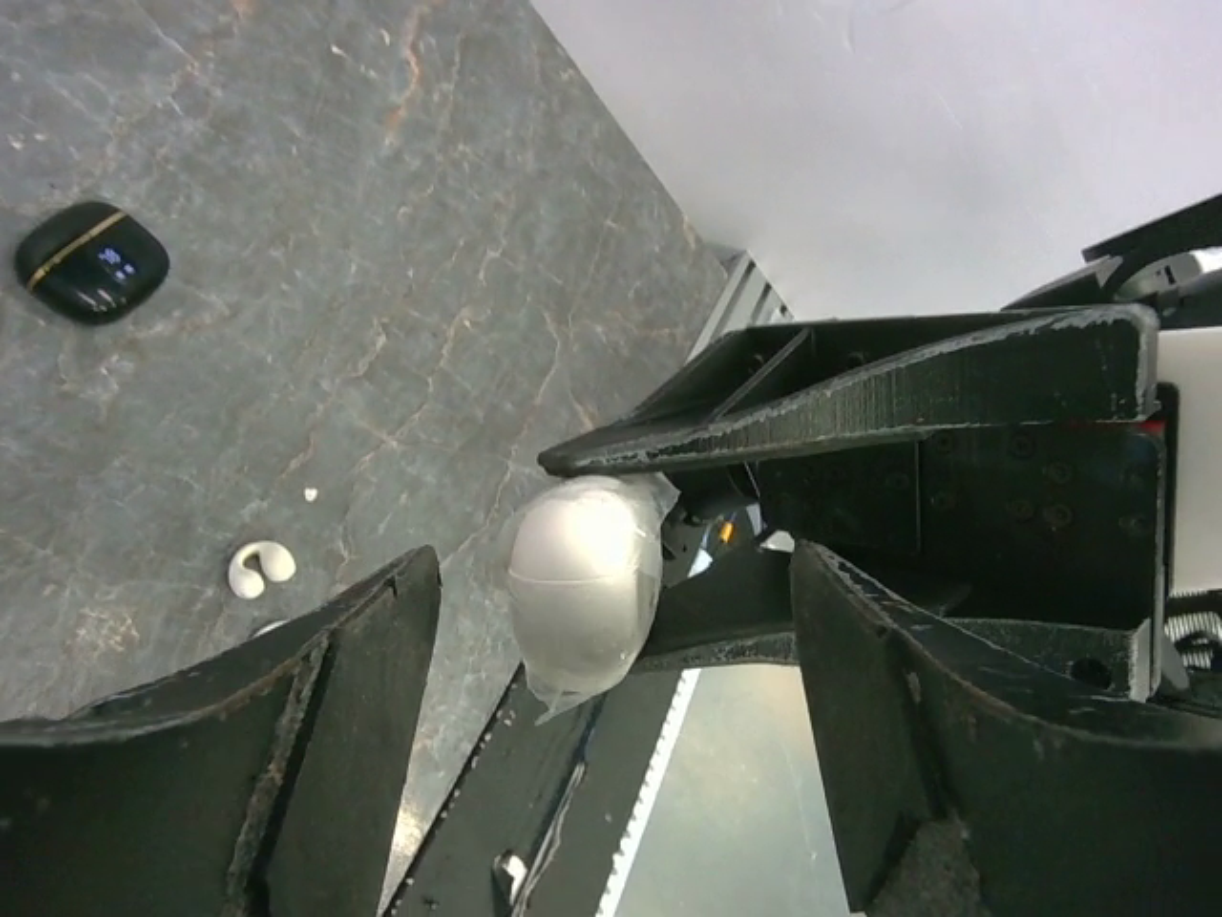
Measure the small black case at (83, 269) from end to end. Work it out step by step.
True size: about 5.0 cm
Endpoints: (49, 304), (133, 220)
Size in pixels = sqrt((133 - 49)^2 + (304 - 220)^2) = 119 px
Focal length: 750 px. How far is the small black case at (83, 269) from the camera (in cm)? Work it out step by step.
Depth = focal length * true size / size in pixels = 750 * 5.0 / 119 = 31.5 cm
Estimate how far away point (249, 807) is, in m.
0.073
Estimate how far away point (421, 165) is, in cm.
48.4
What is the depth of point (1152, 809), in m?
0.050
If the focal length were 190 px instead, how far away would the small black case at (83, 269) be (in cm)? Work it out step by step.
Depth = focal length * true size / size in pixels = 190 * 5.0 / 119 = 8.0 cm
